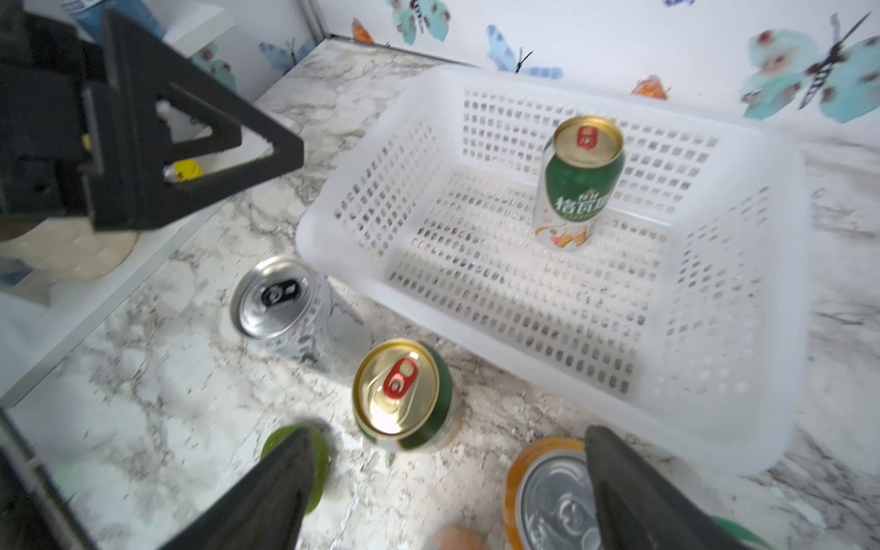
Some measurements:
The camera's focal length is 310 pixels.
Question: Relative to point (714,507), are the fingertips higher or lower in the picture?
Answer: Higher.

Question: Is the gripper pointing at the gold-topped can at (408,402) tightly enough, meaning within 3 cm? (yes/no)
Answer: No.

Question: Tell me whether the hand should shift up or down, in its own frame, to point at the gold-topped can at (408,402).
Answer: Down.

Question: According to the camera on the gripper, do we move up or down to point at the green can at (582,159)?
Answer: Up.

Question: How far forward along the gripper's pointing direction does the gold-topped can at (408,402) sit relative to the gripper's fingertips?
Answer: 6.6 cm.

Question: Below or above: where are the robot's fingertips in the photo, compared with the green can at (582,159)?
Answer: Below.

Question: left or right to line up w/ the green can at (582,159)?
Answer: Right.

